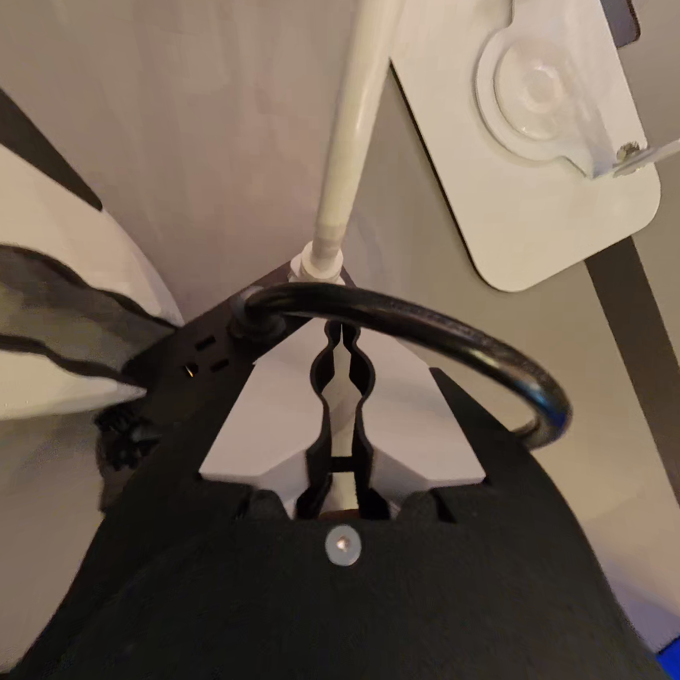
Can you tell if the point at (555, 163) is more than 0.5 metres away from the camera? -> no
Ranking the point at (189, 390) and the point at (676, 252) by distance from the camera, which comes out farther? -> the point at (676, 252)
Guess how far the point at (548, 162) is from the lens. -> approx. 0.20 metres
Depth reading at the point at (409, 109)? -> approx. 0.19 metres
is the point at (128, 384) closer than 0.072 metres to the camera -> no
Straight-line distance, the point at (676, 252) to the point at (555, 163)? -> approx. 0.13 metres
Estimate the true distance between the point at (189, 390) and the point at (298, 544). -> approx. 0.11 metres
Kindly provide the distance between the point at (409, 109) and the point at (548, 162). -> approx. 0.10 metres
